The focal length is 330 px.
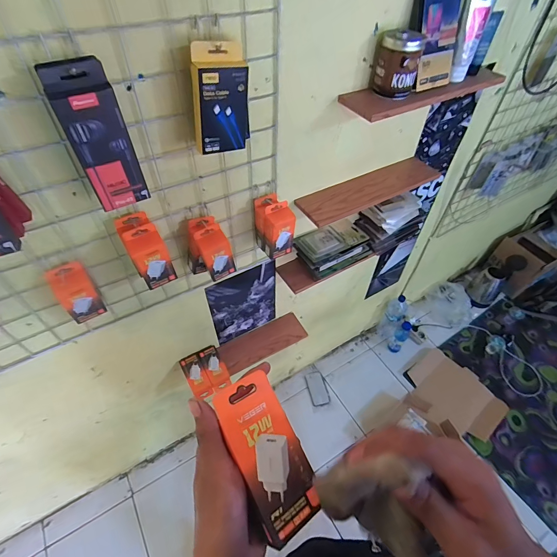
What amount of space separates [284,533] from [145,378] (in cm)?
78.1

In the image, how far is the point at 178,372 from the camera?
3.199ft

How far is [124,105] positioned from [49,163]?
13.3 cm

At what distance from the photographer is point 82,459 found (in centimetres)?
102.4

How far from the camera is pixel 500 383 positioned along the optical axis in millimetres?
1547

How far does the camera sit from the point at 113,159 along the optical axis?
1.451 ft

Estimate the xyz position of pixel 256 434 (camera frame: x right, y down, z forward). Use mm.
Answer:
(-19, 129, 274)

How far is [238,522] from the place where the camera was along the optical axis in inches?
9.83

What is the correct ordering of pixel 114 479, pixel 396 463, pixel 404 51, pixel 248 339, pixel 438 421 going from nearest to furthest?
pixel 396 463, pixel 404 51, pixel 248 339, pixel 114 479, pixel 438 421

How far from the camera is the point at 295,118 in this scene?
2.065 feet

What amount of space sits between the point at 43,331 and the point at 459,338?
1756 mm

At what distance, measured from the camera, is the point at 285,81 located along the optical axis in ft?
1.855

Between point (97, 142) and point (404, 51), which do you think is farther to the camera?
point (404, 51)

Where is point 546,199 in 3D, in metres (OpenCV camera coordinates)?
(1.536, -0.450, 1.891)

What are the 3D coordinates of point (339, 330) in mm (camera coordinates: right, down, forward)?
(283, 242, 1530)

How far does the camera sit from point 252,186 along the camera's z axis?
0.680 metres

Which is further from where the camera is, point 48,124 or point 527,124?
point 527,124

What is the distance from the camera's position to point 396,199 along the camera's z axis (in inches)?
35.26

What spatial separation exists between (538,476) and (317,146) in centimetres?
153.4

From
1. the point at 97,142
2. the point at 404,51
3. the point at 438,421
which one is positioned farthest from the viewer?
the point at 438,421

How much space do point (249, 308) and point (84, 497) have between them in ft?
3.093

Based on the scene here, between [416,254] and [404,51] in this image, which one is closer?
[404,51]

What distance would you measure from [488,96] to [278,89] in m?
0.679
